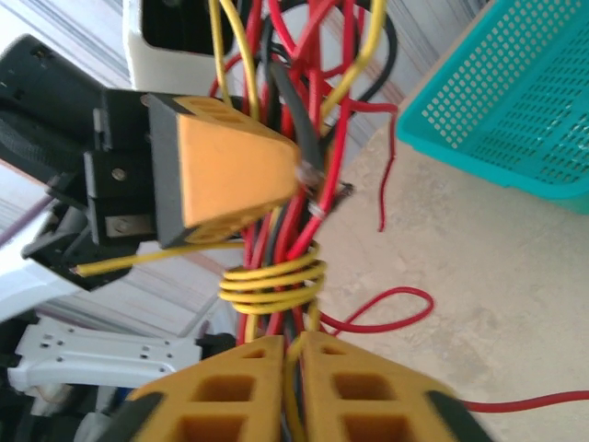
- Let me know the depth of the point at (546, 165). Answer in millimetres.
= 423
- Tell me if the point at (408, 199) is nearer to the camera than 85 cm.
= Yes.
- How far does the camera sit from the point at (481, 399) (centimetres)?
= 35.4
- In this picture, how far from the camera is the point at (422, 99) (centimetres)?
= 48.4
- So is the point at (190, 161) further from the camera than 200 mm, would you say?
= No.
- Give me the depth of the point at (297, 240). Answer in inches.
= 4.5
